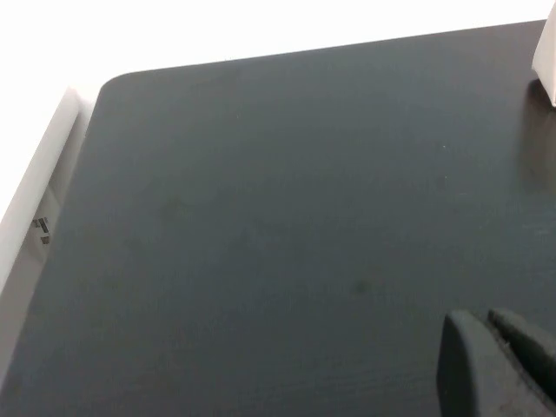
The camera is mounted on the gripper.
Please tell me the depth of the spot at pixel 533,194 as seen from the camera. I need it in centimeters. 36.0
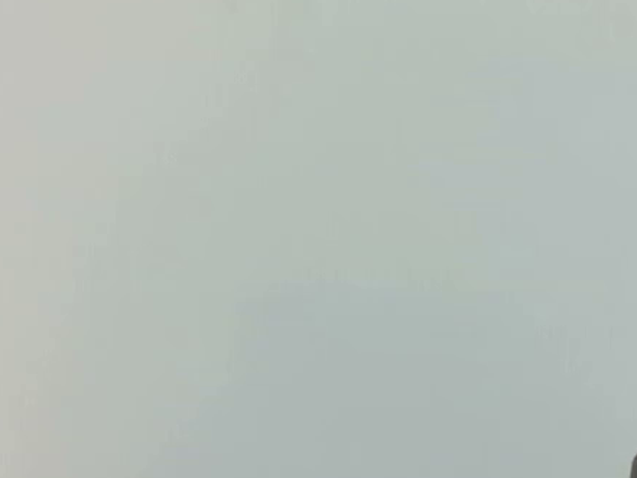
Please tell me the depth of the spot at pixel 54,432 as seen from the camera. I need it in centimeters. 63.4
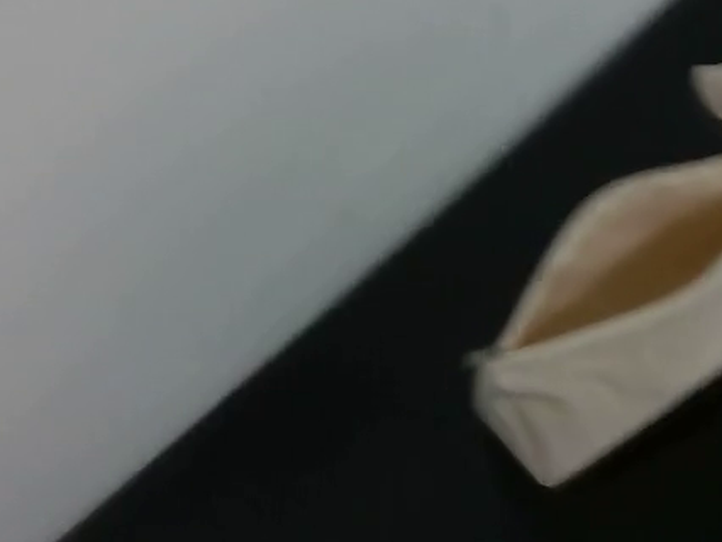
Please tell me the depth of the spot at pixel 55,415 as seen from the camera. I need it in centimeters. 59.6
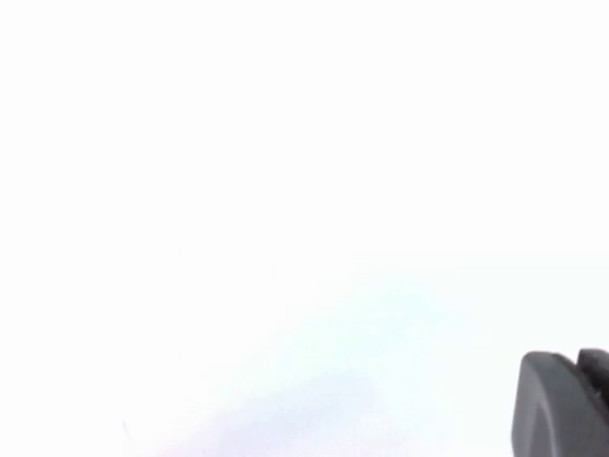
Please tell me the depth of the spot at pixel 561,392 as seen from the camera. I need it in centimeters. 9.3
